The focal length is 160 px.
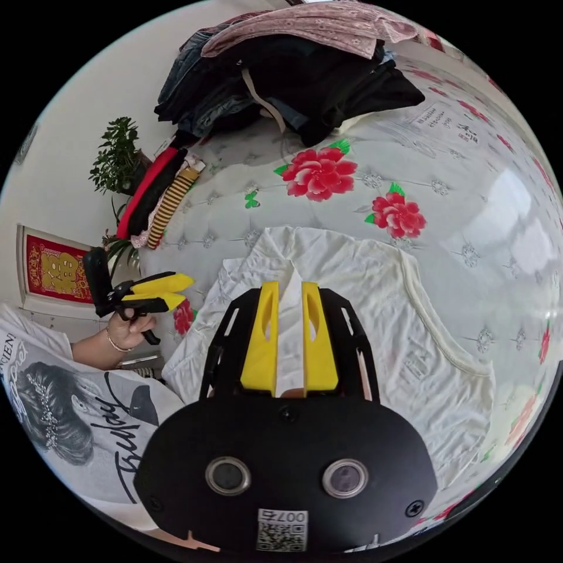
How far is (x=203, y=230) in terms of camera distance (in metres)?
0.379

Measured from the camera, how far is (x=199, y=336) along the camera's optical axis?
329 mm

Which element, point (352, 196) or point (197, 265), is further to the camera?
point (197, 265)

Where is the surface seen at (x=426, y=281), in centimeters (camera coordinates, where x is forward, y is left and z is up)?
(17.9, -20.1, 1.0)

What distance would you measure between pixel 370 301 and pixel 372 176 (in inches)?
8.74

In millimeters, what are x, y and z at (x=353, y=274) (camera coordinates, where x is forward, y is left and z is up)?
(216, -98, 20)

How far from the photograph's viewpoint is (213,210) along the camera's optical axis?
37.7 cm

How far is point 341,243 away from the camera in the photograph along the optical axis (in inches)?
8.93

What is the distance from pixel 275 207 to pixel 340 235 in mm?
143

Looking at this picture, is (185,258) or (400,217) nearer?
(400,217)

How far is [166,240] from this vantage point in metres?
0.466

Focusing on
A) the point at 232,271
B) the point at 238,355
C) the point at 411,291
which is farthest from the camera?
the point at 232,271

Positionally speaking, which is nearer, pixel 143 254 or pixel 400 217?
pixel 400 217

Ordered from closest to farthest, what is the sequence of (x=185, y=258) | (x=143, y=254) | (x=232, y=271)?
(x=232, y=271) → (x=185, y=258) → (x=143, y=254)

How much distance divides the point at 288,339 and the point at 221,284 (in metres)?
0.178

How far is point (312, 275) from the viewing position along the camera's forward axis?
0.778ft

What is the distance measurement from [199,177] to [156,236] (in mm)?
254

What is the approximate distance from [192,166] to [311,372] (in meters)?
0.663

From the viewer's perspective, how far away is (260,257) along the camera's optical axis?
0.289 meters

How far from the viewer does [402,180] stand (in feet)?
0.669

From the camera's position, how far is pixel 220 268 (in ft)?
1.092

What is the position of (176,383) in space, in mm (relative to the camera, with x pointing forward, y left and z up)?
(336, 278, -248)

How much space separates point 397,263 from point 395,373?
150 mm
